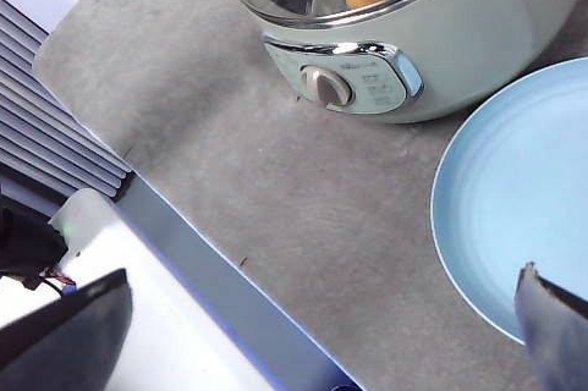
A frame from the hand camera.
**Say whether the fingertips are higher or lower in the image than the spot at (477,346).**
Higher.

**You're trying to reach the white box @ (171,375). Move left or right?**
Left.

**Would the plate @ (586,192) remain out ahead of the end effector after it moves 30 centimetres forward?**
No.

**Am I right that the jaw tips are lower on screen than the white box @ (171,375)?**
No.

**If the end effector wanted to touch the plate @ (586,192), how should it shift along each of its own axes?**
0.165 metres to the right, 0.064 metres down, 0.208 metres forward.

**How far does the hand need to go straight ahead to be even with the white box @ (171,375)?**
0.233 metres.

